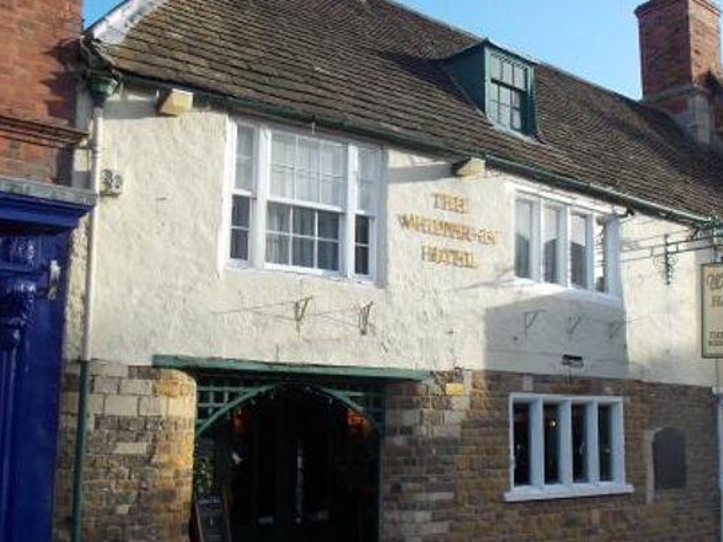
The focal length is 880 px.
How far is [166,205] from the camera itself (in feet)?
28.0

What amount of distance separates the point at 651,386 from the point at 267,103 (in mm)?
7294

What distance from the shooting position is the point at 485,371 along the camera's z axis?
426 inches

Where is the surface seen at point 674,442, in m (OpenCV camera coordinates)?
(4.72, 2.59, 13.07)

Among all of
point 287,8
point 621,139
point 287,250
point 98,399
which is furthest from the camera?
point 621,139

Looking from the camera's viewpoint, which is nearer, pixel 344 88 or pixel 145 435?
pixel 145 435

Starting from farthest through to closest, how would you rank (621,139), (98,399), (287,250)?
1. (621,139)
2. (287,250)
3. (98,399)

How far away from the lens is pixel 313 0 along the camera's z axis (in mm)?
13366

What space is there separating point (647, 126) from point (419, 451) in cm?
1069

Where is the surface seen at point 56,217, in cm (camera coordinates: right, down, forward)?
(-252, -44, 742)

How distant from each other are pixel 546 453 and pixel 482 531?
5.67 feet

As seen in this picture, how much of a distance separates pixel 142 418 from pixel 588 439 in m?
6.47

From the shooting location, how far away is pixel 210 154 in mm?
8922

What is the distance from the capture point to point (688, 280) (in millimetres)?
13813

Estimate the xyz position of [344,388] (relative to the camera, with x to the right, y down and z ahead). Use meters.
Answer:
(-0.18, 1.31, 9.78)

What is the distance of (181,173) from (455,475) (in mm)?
4657

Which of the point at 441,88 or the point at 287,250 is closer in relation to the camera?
the point at 287,250

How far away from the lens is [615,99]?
18758mm

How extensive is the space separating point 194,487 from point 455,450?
306 centimetres

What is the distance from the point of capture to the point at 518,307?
11.3m

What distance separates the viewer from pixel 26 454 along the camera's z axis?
739cm

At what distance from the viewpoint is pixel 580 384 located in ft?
38.9

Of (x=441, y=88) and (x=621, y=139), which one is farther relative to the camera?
(x=621, y=139)
